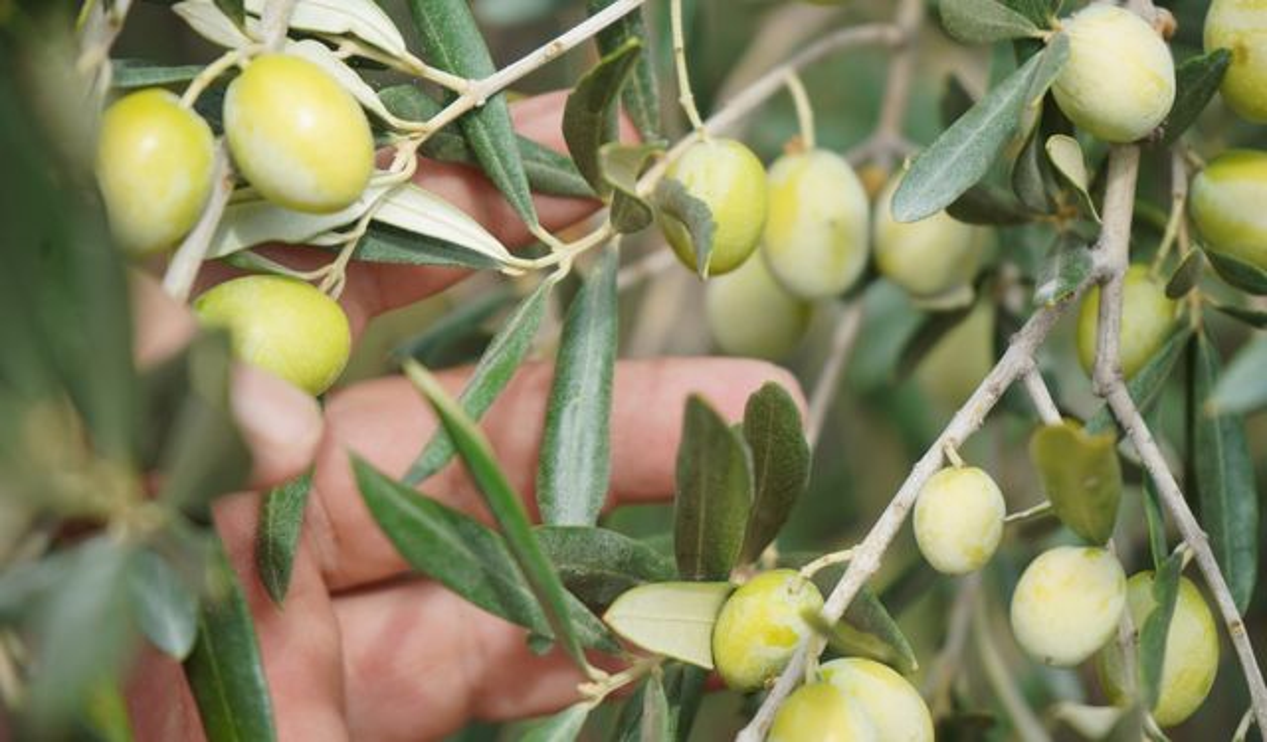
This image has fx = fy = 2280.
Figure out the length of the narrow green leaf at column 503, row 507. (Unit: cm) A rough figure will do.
It measures roughly 5 cm.
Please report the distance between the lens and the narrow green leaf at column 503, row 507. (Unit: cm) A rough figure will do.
Approximately 32 cm.
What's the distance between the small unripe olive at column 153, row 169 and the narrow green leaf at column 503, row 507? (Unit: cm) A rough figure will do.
approx 7 cm
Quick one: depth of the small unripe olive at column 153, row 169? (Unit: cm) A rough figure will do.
31 cm from the camera.
